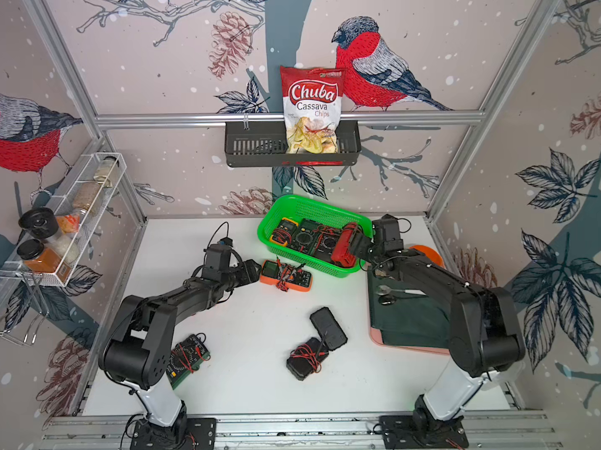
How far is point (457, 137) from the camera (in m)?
1.049
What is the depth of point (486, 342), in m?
0.487
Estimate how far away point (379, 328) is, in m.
0.923
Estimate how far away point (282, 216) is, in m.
1.176
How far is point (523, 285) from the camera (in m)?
0.831
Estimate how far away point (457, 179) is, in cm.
110.4
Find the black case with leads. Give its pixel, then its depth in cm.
(306, 359), 81.9 cm
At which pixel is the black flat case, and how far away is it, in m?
(329, 329), 0.887 m
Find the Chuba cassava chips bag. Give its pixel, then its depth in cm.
(313, 123), 85.1 cm
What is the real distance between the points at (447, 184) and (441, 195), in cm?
5.4
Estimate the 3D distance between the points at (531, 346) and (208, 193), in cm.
112.5
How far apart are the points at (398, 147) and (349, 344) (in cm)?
70.0
